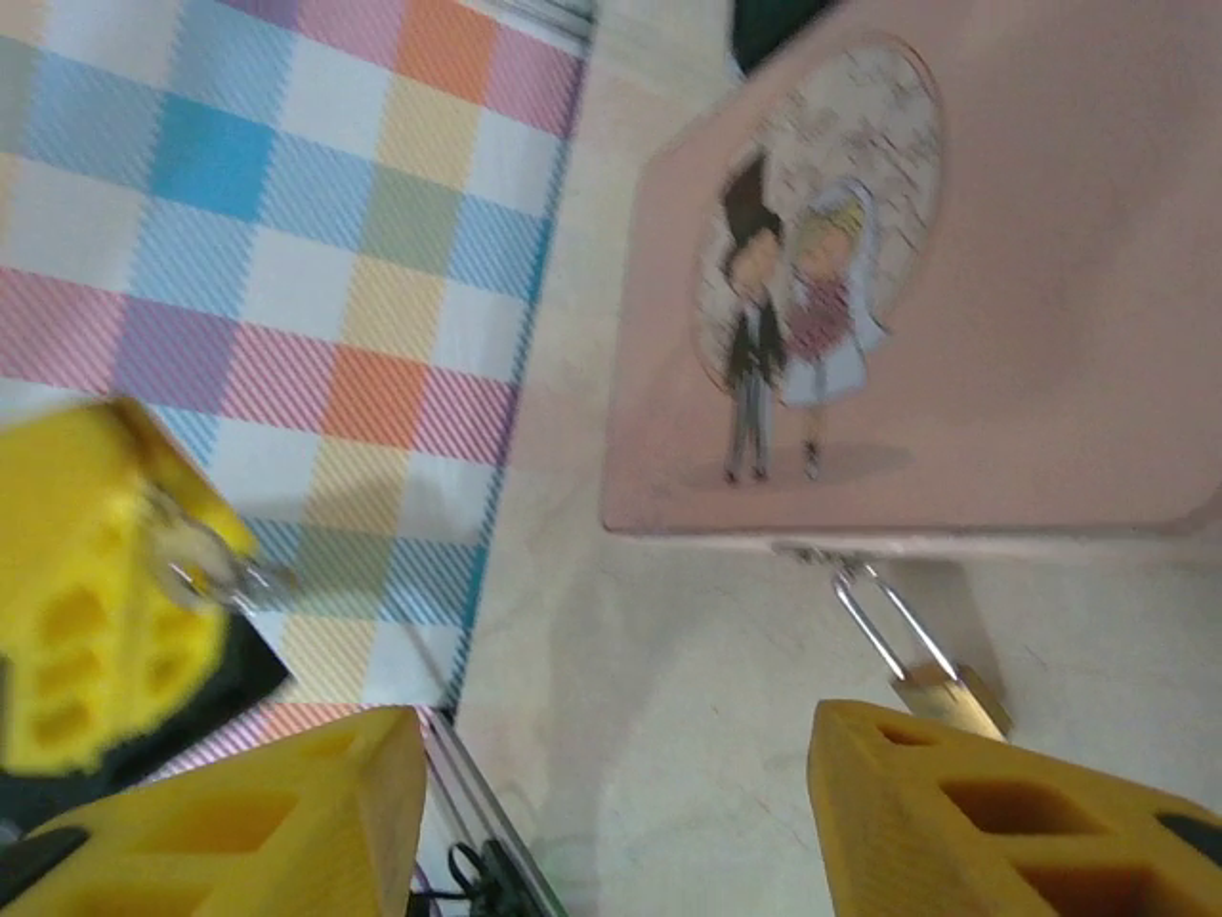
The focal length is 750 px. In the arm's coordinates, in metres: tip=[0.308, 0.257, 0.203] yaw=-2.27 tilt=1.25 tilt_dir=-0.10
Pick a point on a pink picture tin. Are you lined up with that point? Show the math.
Pink picture tin: pixel (1012, 306)
Going straight down, the gripper lands at: (1100, 764)
Error right in the image ≈ 0.010 m (measured parallel to the ground, though from here the point appears left of the landing spot)
Error up in the image ≈ 0.096 m
Image right, in the arm's axes = (cos(yaw), sin(yaw)) = (cos(-2.27), sin(-2.27)) = (-0.644, -0.765)
Image up, in the arm's axes = (-sin(yaw), cos(yaw)) = (0.765, -0.644)
Move = error right × image right + error up × image up = 0.010 × (-0.644, -0.765) + 0.096 × (0.765, -0.644) = (0.067, -0.069) m
Goal = tip + move = (0.308, 0.257) + (0.067, -0.069) = (0.375, 0.188) m
Distance to move = √(0.067² + (-0.069)²) = 0.096 m
Lined up (within 0.02 m)? 0.096 ≥ 0.02, so no
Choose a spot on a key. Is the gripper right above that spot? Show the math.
Key: pixel (199, 553)
Going straight down, the gripper lands at: (1100, 764)
Error right in the image ≈ -0.053 m
Error up in the image ≈ 0.032 m
Image right, in the arm's axes = (cos(yaw), sin(yaw)) = (cos(-2.27), sin(-2.27)) = (-0.644, -0.765)
Image up, in the arm's axes = (-sin(yaw), cos(yaw)) = (0.765, -0.644)
Move = error right × image right + error up × image up = -0.053 × (-0.644, -0.765) + 0.032 × (0.765, -0.644) = (0.059, 0.020) m
Goal = tip + move = (0.308, 0.257) + (0.059, 0.020) = (0.367, 0.277) m
Distance to move = √(0.059² + 0.020²) = 0.062 m
Lined up (within 0.02 m)? 0.062 ≥ 0.02, so no
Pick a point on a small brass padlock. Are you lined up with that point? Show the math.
Small brass padlock: pixel (949, 692)
Going straight down, the gripper lands at: (1100, 764)
Error right in the image ≈ -0.074 m
Error up in the image ≈ 0.026 m
Image right, in the arm's axes = (cos(yaw), sin(yaw)) = (cos(-2.27), sin(-2.27)) = (-0.644, -0.765)
Image up, in the arm's axes = (-sin(yaw), cos(yaw)) = (0.765, -0.644)
Move = error right × image right + error up × image up = -0.074 × (-0.644, -0.765) + 0.026 × (0.765, -0.644) = (0.068, 0.040) m
Goal = tip + move = (0.308, 0.257) + (0.068, 0.040) = (0.376, 0.297) m
Distance to move = √(0.068² + 0.040²) = 0.079 m
Lined up (within 0.02 m)? 0.079 ≥ 0.02, so no
